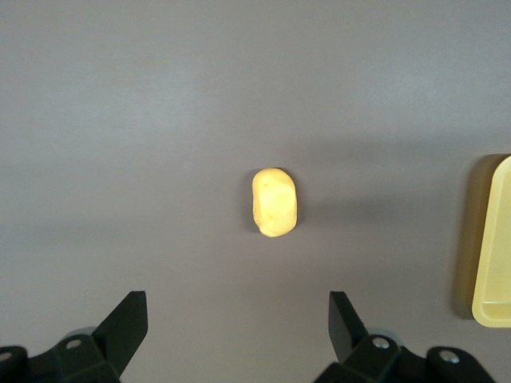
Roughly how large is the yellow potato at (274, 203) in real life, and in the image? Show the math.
True size ≈ 8.7 cm
Endpoints: (273, 168), (276, 236)
Size in pixels = √((276 − 273)² + (236 − 168)²) = 68 px
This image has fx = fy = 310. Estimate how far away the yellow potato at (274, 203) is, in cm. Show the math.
Distance from the camera = focal length × true size / size in pixels = 310 × 8.7 / 68 = 39.7 cm
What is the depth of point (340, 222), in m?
0.439
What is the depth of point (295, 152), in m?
0.421
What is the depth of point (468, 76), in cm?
39.8
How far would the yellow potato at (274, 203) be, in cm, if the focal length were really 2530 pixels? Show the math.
Distance from the camera = focal length × true size / size in pixels = 2530 × 8.7 / 68 = 323.7 cm
